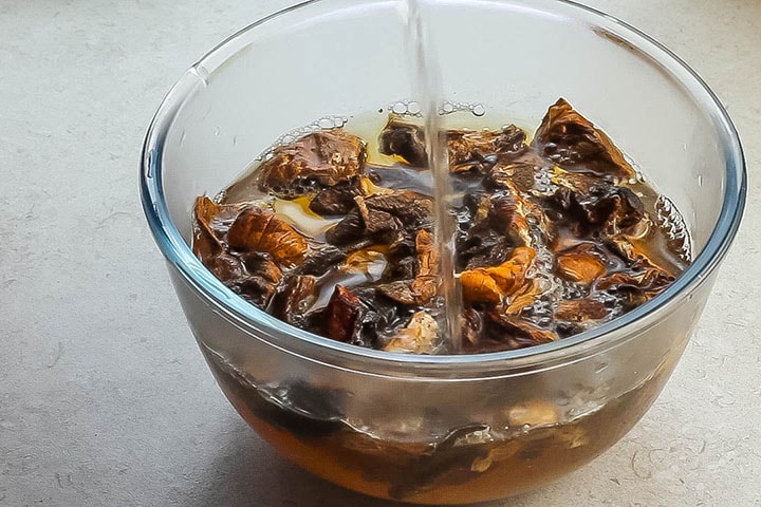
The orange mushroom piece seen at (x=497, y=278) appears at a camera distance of 49.4 cm.
